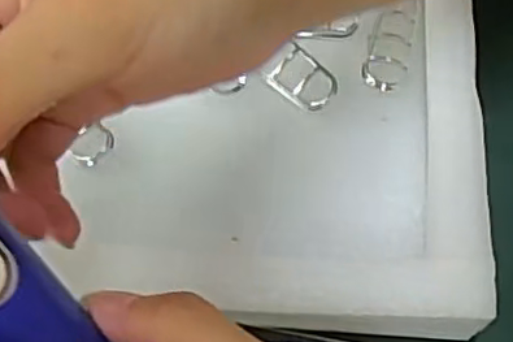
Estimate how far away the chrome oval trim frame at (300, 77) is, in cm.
34.4
